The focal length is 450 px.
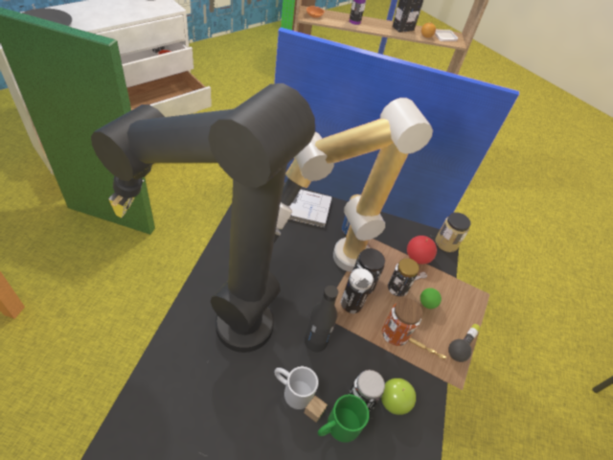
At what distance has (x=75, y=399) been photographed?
5.818ft

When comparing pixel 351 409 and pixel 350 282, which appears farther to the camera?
pixel 350 282

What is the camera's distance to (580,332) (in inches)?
89.98

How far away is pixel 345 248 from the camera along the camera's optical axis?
4.104 ft

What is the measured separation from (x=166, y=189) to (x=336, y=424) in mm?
1961

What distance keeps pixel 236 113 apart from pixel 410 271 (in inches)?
28.36

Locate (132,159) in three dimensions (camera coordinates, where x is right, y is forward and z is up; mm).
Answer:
(-325, 832, 132)

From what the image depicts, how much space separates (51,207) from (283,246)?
169.0cm

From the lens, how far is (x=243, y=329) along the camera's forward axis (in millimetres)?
983

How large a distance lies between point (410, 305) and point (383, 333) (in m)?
0.12

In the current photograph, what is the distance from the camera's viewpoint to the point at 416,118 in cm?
91.1

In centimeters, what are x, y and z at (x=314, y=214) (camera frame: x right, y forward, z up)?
(2.5, 137.2, 4.9)

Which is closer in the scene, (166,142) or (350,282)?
(166,142)

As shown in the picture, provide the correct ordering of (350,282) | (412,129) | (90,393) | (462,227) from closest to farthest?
(412,129), (350,282), (462,227), (90,393)

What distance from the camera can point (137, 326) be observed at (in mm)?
2004

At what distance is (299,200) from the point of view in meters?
1.40

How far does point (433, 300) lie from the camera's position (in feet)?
3.88

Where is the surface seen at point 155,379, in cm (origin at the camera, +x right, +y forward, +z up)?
(-34.1, 100.8, -33.9)

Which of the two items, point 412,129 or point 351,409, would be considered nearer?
point 412,129

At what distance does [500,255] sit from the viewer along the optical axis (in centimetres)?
255.8

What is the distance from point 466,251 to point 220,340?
185.4 centimetres

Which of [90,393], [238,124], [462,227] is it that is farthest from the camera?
[90,393]

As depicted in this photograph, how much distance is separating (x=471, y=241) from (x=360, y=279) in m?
1.71
